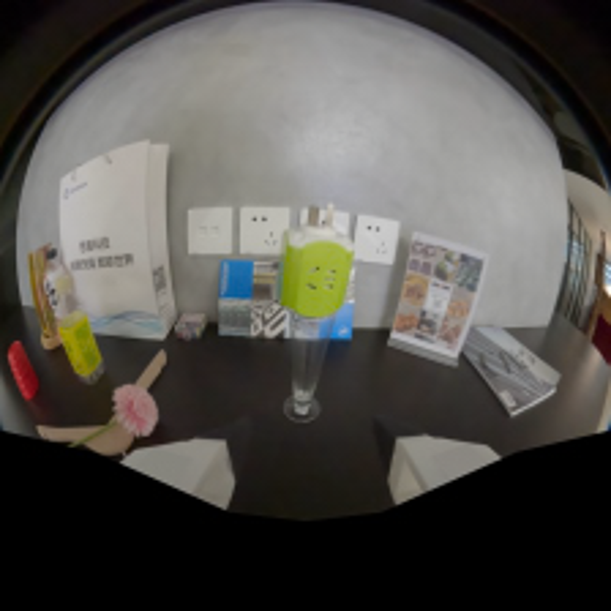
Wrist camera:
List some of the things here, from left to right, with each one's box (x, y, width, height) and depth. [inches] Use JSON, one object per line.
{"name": "pink flower", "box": [115, 385, 43, 51], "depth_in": 7.4}
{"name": "small patterned box", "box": [175, 314, 32, 27], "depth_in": 15.8}
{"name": "white wall socket", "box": [188, 207, 44, 47], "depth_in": 15.0}
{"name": "blue box", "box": [218, 259, 137, 82], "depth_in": 16.4}
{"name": "white wall socket", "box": [240, 207, 49, 47], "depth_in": 15.4}
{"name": "green power strip", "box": [281, 229, 74, 90], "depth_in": 7.1}
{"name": "clear glass vase", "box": [284, 311, 52, 112], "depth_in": 8.7}
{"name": "white wall socket", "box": [300, 207, 49, 30], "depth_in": 15.6}
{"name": "white wall socket", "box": [355, 215, 46, 50], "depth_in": 16.3}

